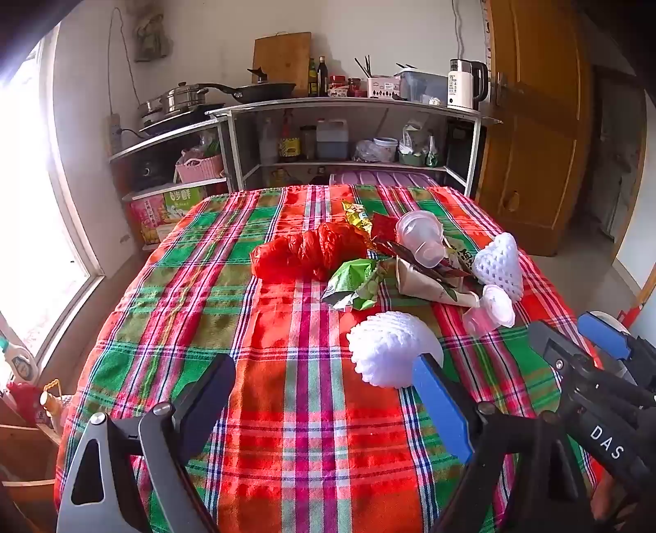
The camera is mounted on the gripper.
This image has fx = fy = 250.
Given the point at (439,233) and the point at (151,282), the farther one from the lens is the point at (151,282).
In this photo, of the point at (411,341) and the point at (404,237), the more distant one is the point at (404,237).
Depth comparison of the point at (165,132) and the point at (406,121): the farther is the point at (406,121).
The point at (278,310) lies at roughly 237mm from the camera.
Straight-line distance, the point at (406,121) to the point at (151,282): 1408mm.
